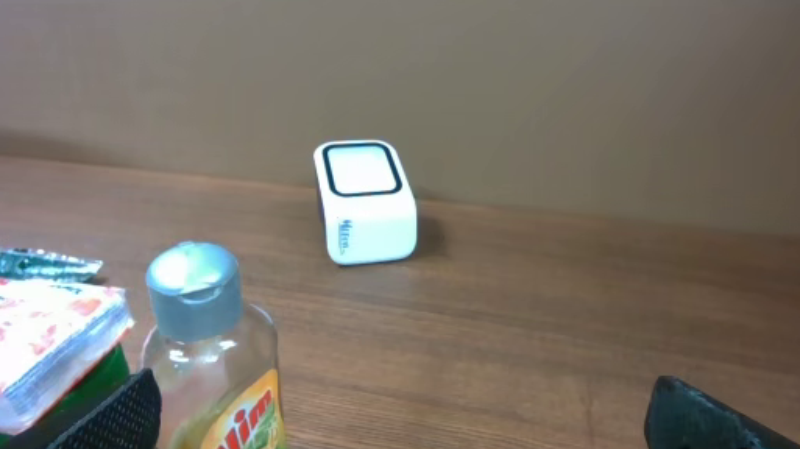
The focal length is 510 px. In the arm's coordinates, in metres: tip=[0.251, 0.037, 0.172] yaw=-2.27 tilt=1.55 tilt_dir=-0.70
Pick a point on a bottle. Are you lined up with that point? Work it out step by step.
Bottle: at (209, 351)
Going straight down, the gripper lands: below the picture
Error right in the picture ≈ -0.069 m
Error up in the picture ≈ 0.075 m
Picture right, in the arm's axes = (cos(yaw), sin(yaw)) = (cos(-2.27), sin(-2.27)) = (-0.644, -0.765)
Picture up, in the arm's axes = (-sin(yaw), cos(yaw)) = (0.765, -0.644)
Move = error right × picture right + error up × picture up = -0.069 × (-0.644, -0.765) + 0.075 × (0.765, -0.644) = (0.102, 0.004) m
Goal = tip + move = (0.251, 0.037) + (0.102, 0.004) = (0.353, 0.041) m
Length of the move = √(0.102² + 0.004²) = 0.102 m
Lined up (within 0.02 m)? 0.102 ≥ 0.02, so no
